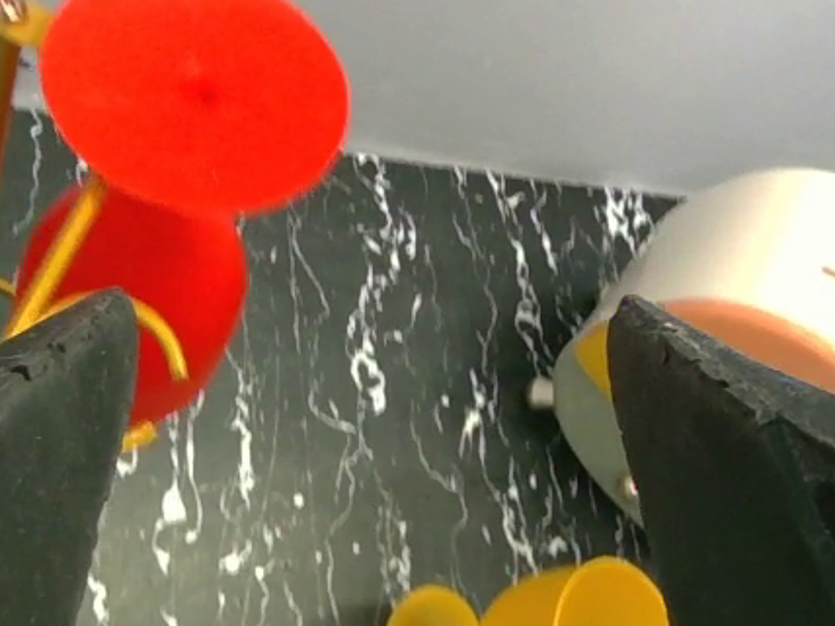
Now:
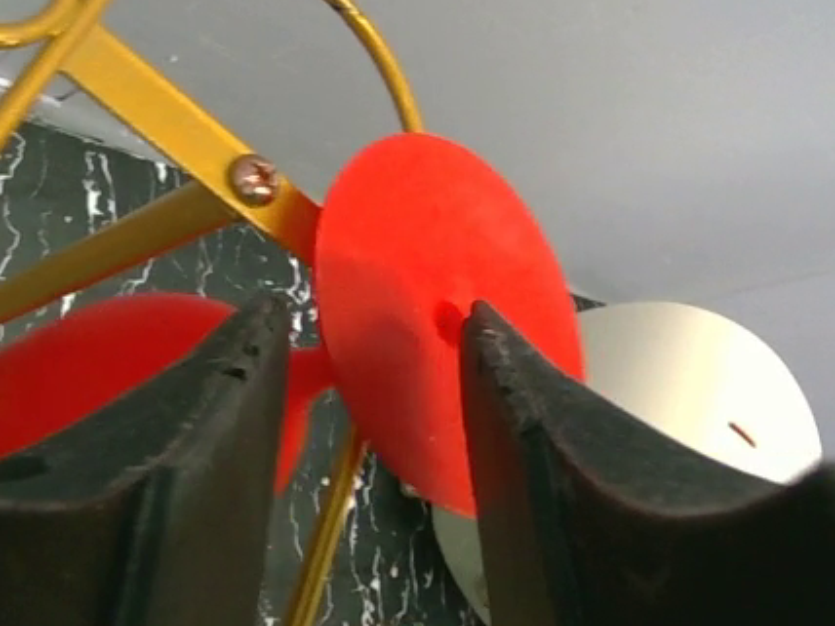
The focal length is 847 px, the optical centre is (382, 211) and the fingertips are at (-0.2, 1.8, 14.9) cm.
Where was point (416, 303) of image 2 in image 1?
[159, 86]
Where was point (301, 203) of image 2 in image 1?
[51, 20]
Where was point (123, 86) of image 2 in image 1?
out of view
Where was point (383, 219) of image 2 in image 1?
[116, 23]
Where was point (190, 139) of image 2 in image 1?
out of view
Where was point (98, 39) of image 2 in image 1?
out of view
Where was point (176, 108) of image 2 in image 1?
out of view
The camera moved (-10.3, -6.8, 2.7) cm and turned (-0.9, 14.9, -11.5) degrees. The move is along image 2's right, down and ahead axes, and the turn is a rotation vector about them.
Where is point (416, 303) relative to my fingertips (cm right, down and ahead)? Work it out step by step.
In image 1: (159, 86)
Lens distortion: small
With the camera's turn undone = (159, 86) rotated by (0.9, -14.9, 11.5) degrees = (-64, -12)
Disparity in x = -64 - 416 = -480 px
Pixels from centre = -64 - 382 = -446 px
Depth = (focal length * move right - pixels from centre * move ahead) / disparity = (847 * (-10.3) - (-446) * 2.7) / (-480) = (-8724.1 - (-1204.2)) / (-480) = -7519.9 / (-480) = 15.7 cm
Right of the camera = (x - centre x) * depth / focal length = (416 - 382) * 15.7 / 847 = 0.6 cm
Down from the camera = (y - centre y) * depth / focal length = (303 - 211) * 15.7 / 847 = 1.7 cm
Offset = (right, down, depth) - fingertips = (0.6, 1.7, 15.7) - (-0.2, 1.8, 14.9) = (0.8, -0.1, 0.8) cm
Would the fingertips close on that exact spot? maybe
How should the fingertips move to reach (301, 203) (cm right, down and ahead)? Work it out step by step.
In image 1: (51, 20)
Lens distortion: small
With the camera's turn undone = (51, 20) rotated by (0.9, -14.9, 11.5) degrees = (-183, -119)
Disparity in x = -183 - 301 = -484 px
Pixels from centre = -183 - 382 = -565 px
Depth = (focal length * move right - pixels from centre * move ahead) / disparity = (847 * (-10.3) - (-565) * 2.7) / (-484) = (-8724.1 - (-1525.5)) / (-484) = -7198.6 / (-484) = 14.9 cm
Right of the camera = (x - centre x) * depth / focal length = (301 - 382) * 14.9 / 847 = -1.4 cm
Down from the camera = (y - centre y) * depth / focal length = (203 - 211) * 14.9 / 847 = -0.1 cm
Offset = (right, down, depth) - fingertips = (-1.4, -0.1, 14.9) - (-0.2, 1.8, 14.9) = (-1.2, -1.9, 0.0) cm
Would the fingertips close on that exact spot? maybe
